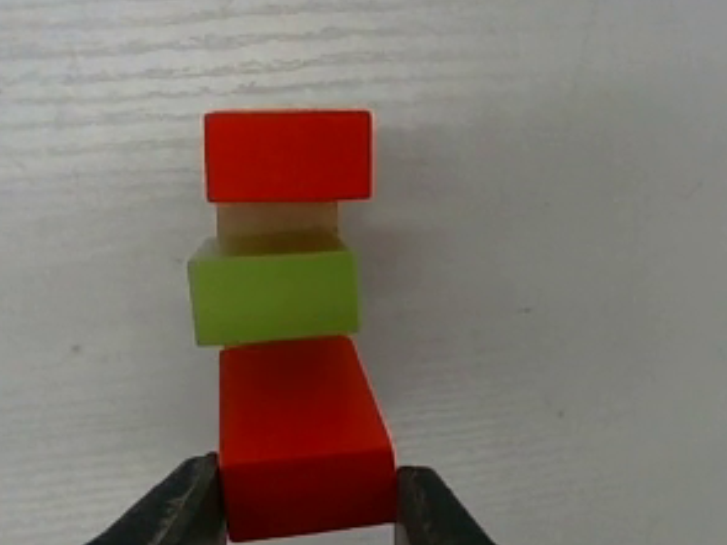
the lime green block located at [262, 287] camera distance: 141 mm
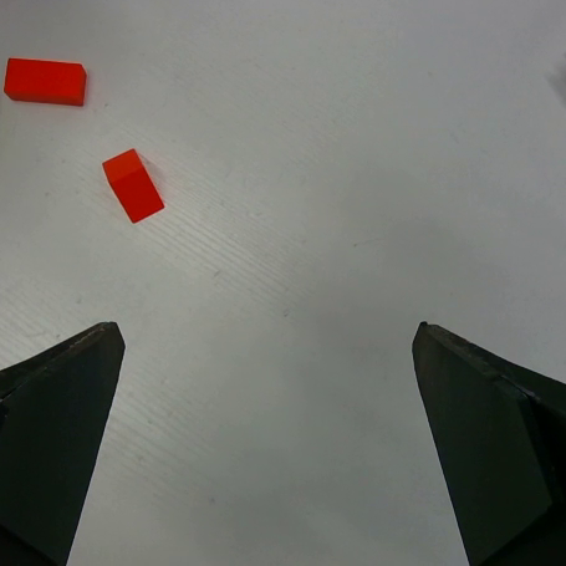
the red block located at [46, 81] camera distance: 328 mm
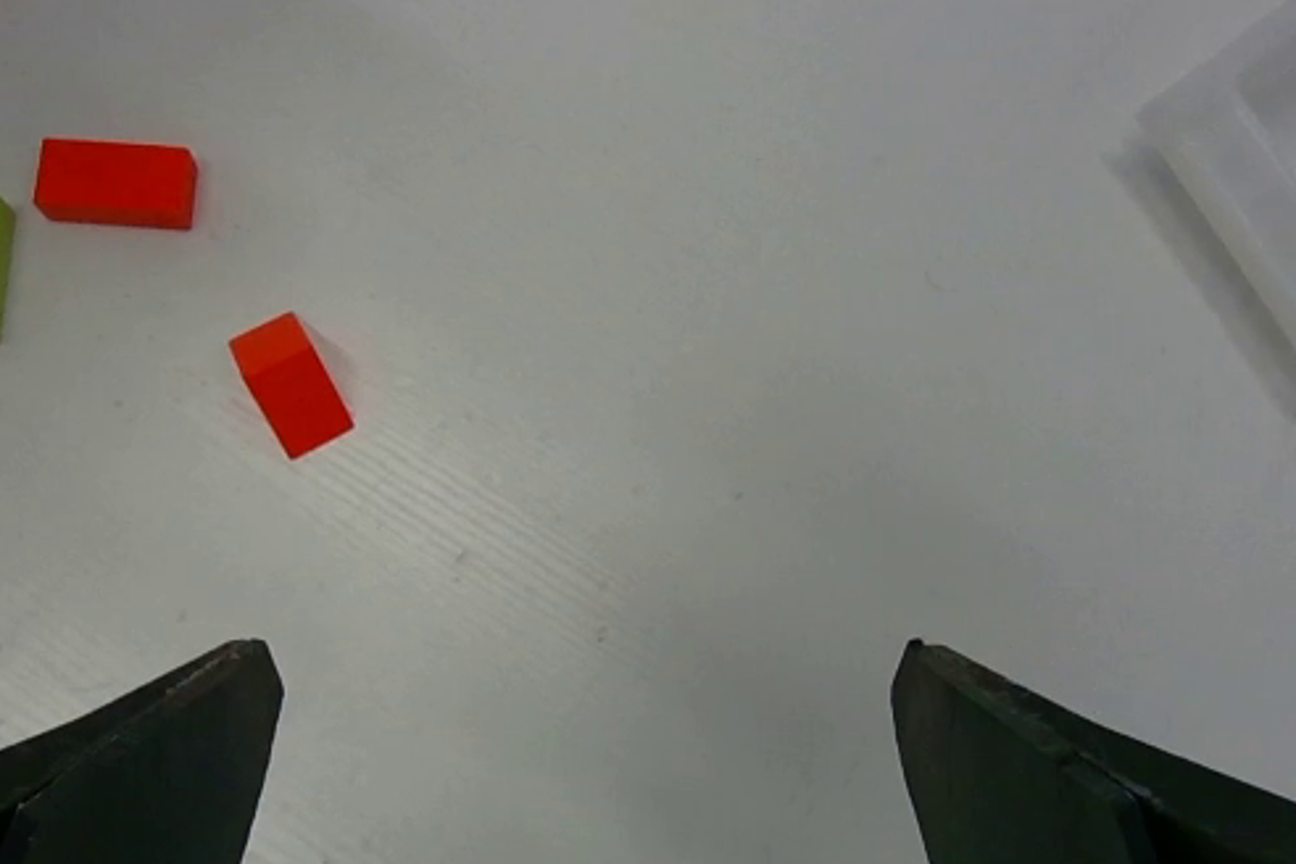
the red block located at [98, 183] camera distance: 350 mm
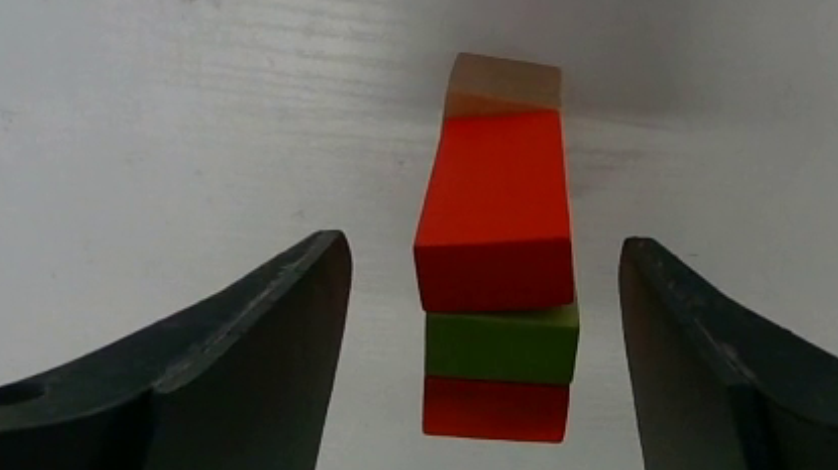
the wood block tower located at [491, 245] camera distance: 121 mm
